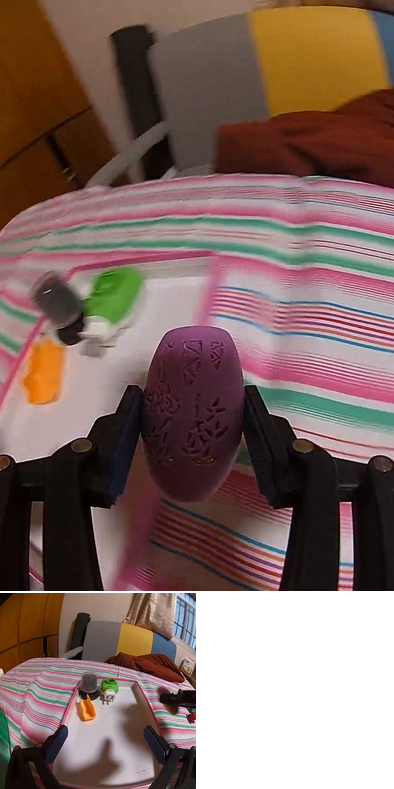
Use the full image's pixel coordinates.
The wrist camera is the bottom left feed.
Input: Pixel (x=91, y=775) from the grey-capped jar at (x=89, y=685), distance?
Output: 0.201 m.
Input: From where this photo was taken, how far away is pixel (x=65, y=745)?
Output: 0.144 m.
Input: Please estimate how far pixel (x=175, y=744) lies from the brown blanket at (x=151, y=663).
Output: 0.501 m.
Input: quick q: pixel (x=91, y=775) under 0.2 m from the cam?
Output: Yes.
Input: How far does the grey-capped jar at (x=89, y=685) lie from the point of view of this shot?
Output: 0.238 m.
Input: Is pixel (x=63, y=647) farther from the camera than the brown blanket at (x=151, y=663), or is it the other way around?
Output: Pixel (x=63, y=647).
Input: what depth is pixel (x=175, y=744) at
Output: 0.139 m.
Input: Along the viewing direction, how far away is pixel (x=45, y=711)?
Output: 0.210 m.
